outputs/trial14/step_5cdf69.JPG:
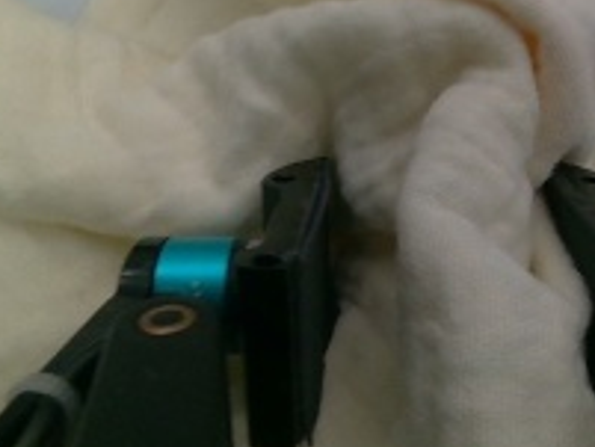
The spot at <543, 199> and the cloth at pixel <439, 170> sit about 1.9cm from each other.
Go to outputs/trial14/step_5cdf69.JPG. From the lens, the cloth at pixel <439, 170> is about 8.6cm away.
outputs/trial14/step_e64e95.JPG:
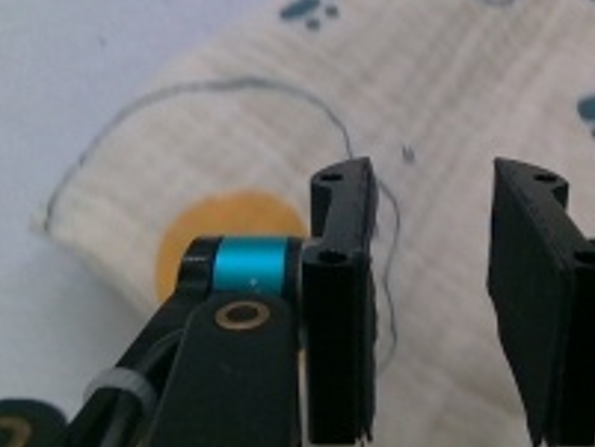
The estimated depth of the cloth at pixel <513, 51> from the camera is 16.8cm.
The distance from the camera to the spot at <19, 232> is 16.2cm.
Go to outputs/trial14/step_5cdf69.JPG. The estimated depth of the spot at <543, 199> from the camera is 9.3cm.
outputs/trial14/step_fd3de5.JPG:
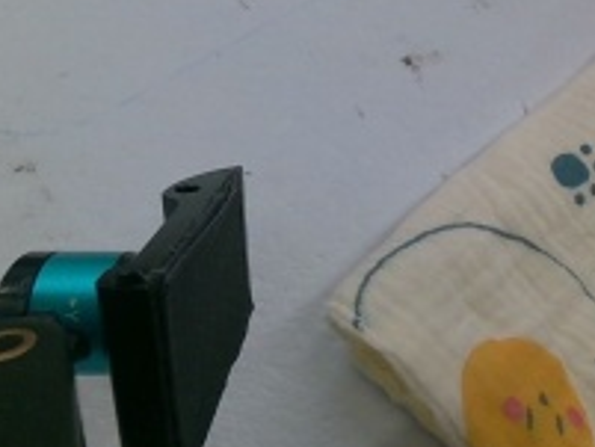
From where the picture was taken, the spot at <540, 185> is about 16.3cm away.
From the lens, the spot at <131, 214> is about 16.9cm away.
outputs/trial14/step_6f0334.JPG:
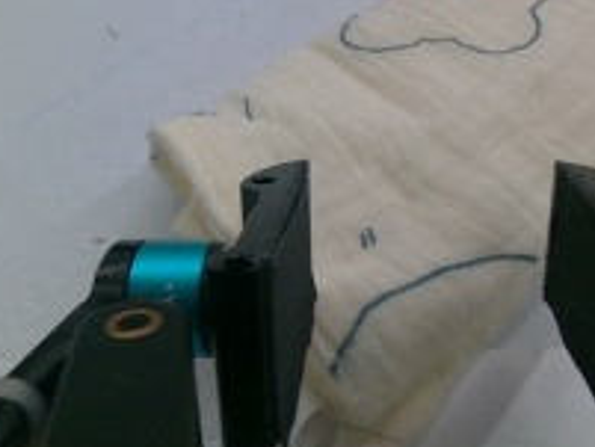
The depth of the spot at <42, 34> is 18.2cm.
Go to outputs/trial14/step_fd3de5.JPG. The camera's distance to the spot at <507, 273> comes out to 15.5cm.
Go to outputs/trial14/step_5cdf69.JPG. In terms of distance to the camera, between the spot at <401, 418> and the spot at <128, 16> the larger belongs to the spot at <128, 16>.
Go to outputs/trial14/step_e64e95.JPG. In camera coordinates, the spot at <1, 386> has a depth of 14.4cm.
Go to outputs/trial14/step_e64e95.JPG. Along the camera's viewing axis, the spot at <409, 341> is 13.8cm out.
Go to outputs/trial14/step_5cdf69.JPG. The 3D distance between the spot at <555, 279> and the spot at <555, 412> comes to 1.8cm.
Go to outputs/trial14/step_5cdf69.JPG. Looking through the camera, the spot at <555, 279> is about 8.4cm away.
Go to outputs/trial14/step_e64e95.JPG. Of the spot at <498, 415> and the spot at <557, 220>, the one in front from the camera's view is the spot at <557, 220>.
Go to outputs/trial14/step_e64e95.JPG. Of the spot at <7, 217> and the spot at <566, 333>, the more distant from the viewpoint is the spot at <7, 217>.
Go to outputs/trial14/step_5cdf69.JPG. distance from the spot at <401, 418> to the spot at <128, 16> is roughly 9.3cm
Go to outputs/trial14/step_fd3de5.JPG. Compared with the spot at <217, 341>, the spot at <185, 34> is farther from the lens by 11.2cm.
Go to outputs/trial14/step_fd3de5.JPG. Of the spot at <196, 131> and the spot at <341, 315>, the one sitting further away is the spot at <196, 131>.
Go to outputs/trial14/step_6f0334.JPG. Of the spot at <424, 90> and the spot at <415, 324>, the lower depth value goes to the spot at <415, 324>.
